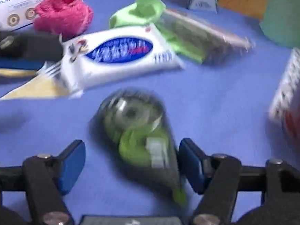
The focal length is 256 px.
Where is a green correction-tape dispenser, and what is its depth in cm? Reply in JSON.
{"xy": [138, 133], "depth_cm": 13.2}
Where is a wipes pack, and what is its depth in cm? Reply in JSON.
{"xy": [117, 56], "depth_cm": 23.1}
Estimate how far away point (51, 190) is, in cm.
6.8
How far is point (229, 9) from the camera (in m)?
0.387
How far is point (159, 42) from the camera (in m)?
0.245
